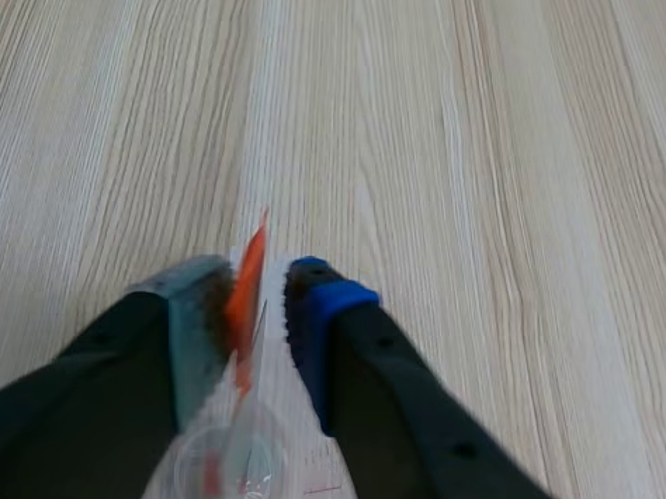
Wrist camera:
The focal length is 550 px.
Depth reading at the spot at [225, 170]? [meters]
~0.341 m
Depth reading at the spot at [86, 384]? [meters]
~0.072 m
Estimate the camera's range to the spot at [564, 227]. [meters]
~0.385 m
